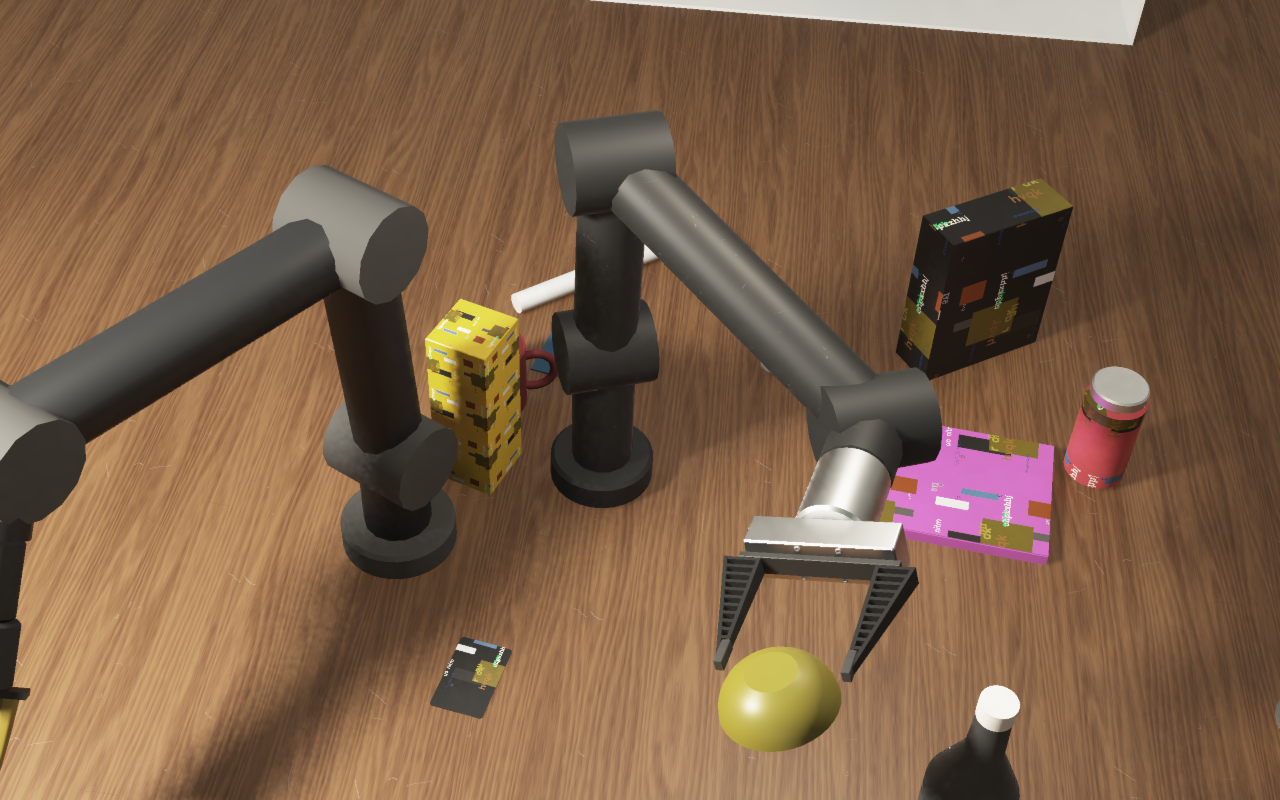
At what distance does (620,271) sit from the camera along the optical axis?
1508 millimetres

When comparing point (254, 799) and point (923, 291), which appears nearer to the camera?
point (254, 799)

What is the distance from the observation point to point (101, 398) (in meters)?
1.247

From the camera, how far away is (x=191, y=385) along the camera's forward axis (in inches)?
72.30

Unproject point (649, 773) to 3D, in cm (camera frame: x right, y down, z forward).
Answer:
(0.9, 34.9, 148.7)

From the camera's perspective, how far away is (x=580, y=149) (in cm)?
140.2

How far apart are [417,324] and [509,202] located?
265mm

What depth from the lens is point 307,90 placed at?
2.277m

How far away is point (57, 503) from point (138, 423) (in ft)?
1.795

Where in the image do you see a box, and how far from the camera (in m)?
(982,277), 1.803 m

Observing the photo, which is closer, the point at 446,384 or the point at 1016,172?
the point at 446,384

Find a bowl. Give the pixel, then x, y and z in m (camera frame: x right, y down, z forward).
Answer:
(778,699), at (0.099, 0.214, 1.141)

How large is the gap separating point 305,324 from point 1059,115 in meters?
1.124

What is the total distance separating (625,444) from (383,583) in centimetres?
29.2

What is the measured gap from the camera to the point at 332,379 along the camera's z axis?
72.90 inches

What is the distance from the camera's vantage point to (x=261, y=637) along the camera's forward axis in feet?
5.194

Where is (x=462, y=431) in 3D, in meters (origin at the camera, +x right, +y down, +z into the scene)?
(-0.187, 0.033, 1.680)

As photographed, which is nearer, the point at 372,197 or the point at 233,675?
the point at 372,197

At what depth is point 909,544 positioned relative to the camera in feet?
5.581
